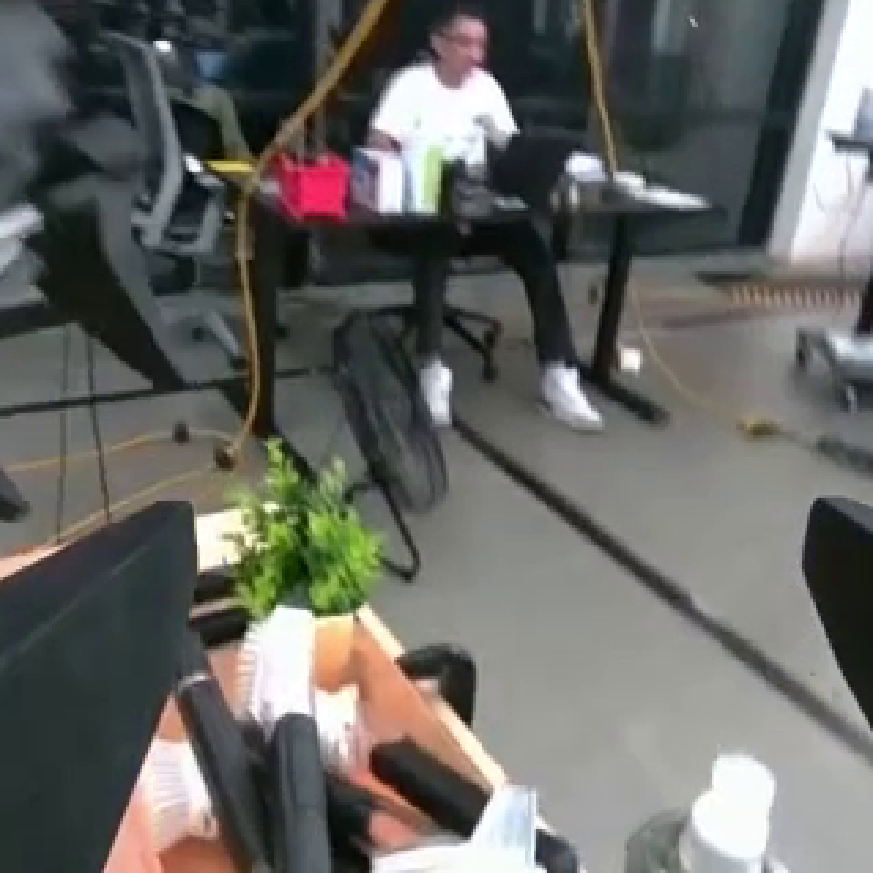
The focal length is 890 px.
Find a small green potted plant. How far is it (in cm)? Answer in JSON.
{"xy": [294, 532], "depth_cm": 62.8}
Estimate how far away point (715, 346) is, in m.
4.032
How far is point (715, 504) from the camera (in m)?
2.733
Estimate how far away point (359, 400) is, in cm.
225.7
